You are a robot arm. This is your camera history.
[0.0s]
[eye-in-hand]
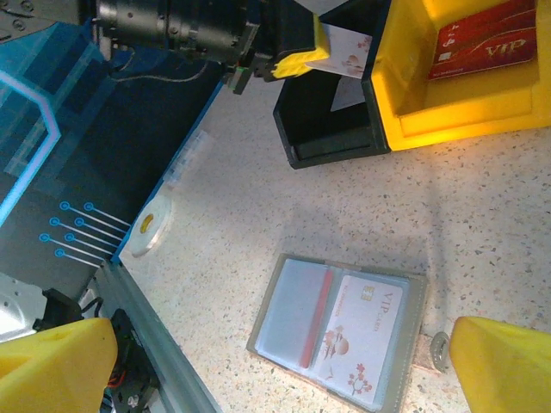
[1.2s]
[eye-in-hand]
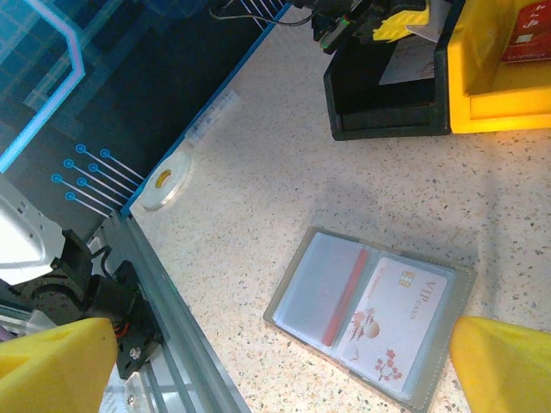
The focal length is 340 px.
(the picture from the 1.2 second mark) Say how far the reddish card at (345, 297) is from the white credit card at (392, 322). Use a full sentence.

The Euclidean distance from the reddish card at (345, 297) to the white credit card at (392, 322) measures 4.3 centimeters.

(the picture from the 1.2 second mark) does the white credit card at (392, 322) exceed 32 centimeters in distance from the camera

No.

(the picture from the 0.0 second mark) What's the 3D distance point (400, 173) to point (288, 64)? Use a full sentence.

As the crow flies, point (400, 173) to point (288, 64) is 14.6 centimeters.

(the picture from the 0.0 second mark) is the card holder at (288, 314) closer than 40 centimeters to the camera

Yes.

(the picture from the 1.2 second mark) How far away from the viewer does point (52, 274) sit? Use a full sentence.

Point (52, 274) has a depth from the camera of 36.7 centimeters.

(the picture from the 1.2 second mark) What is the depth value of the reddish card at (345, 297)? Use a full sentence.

The z-distance from the camera to the reddish card at (345, 297) is 27.7 centimeters.

